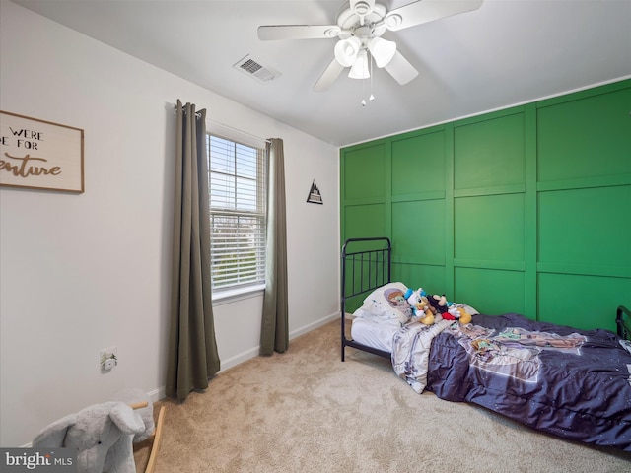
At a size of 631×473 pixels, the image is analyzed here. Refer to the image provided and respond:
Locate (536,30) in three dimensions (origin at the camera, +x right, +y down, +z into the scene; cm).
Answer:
(131, -122, 158)

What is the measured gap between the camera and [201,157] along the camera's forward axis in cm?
207

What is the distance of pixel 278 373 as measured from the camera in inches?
89.8

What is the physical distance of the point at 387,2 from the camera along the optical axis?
4.48ft

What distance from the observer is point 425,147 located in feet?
9.92

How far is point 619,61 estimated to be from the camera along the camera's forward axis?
1893 millimetres

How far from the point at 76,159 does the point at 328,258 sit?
2.66 metres

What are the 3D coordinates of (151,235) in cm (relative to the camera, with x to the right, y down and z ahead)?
(-117, -1, 191)

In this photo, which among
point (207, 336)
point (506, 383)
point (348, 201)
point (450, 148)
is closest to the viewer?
point (506, 383)

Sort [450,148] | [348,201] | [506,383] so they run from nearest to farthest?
[506,383], [450,148], [348,201]

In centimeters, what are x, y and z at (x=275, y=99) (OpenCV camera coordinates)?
(-36, -122, 238)

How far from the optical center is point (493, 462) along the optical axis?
4.57 ft

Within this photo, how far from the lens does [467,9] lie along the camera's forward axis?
114cm

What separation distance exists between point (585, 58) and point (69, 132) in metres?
3.38

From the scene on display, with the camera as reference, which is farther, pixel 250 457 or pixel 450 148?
pixel 450 148

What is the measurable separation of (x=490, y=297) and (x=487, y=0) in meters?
2.40

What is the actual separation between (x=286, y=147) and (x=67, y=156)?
73.0 inches

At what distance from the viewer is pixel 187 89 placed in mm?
2102

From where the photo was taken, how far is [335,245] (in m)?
3.72

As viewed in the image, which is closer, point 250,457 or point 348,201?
point 250,457

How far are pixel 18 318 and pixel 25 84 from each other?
1249 millimetres

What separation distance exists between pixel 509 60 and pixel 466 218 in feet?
4.59

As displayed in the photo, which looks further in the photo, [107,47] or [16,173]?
[107,47]
